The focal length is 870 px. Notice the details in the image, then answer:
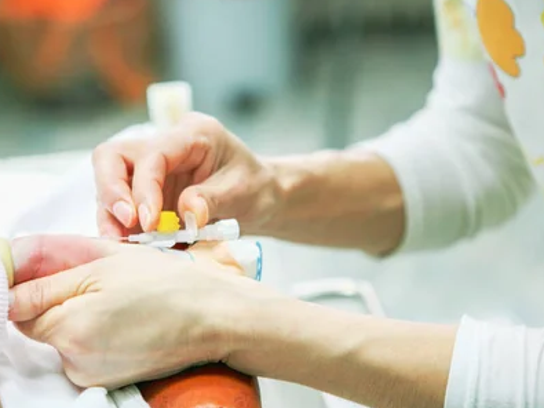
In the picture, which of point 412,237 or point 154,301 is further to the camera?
point 412,237

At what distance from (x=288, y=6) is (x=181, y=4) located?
315mm

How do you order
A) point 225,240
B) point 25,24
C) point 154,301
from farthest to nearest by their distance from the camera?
1. point 25,24
2. point 225,240
3. point 154,301

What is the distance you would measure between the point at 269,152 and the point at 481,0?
4.33 feet

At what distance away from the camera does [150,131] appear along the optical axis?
1.07m

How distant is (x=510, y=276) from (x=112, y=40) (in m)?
1.53

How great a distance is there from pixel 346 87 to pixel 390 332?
57.3 inches

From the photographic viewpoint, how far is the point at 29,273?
762 millimetres

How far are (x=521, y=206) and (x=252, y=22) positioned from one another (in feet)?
4.68

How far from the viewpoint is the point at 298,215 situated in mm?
1009

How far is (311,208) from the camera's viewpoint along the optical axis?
40.1 inches

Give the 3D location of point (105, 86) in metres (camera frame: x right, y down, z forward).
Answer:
(-0.49, -0.34, 2.53)

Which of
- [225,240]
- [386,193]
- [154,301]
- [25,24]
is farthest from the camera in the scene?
[25,24]

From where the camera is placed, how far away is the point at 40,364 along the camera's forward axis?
744mm

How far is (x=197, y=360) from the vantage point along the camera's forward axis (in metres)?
0.70

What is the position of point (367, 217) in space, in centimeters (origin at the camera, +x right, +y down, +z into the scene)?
(11, 2, 105)

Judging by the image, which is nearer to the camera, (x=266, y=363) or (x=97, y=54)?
(x=266, y=363)

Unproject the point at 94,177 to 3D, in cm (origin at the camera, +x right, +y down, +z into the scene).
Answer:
(-19, -3, 92)

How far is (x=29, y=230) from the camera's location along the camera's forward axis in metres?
0.92

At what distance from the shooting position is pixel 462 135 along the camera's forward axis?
109cm

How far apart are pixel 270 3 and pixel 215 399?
190cm

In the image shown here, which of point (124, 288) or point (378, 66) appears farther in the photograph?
point (378, 66)

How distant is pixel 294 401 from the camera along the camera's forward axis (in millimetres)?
869
